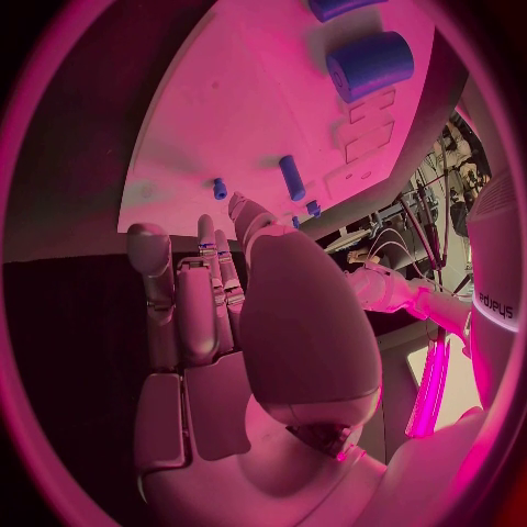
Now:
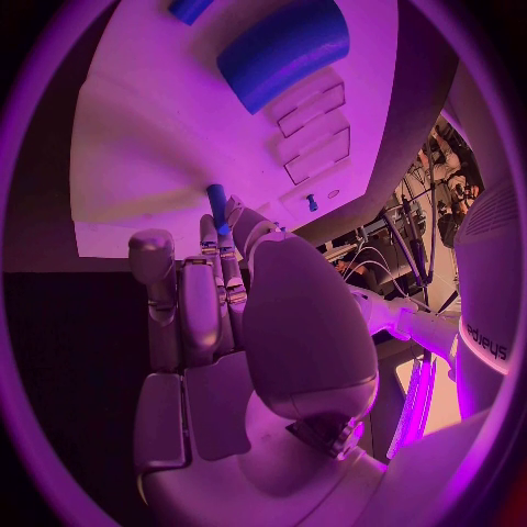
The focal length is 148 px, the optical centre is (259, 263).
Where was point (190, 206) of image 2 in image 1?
[253, 177]
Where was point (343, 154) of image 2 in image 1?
[385, 141]
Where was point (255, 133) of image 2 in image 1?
[327, 116]
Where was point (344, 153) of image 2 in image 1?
[385, 140]
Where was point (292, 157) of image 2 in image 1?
[353, 140]
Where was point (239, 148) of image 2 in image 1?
[312, 127]
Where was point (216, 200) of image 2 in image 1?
[292, 169]
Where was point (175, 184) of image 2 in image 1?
[249, 151]
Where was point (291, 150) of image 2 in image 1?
[351, 134]
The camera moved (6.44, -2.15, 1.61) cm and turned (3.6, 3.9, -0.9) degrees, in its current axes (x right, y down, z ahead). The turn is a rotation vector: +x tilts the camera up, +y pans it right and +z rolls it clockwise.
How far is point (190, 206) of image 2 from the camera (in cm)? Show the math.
Same point in image 1: (253, 177)
Lens distortion: too large to triangulate
Estimated depth ≈ 16.0 cm
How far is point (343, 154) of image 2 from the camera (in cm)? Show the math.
Same point in image 1: (385, 141)
Lens distortion: too large to triangulate
Estimated depth ≈ 12.1 cm
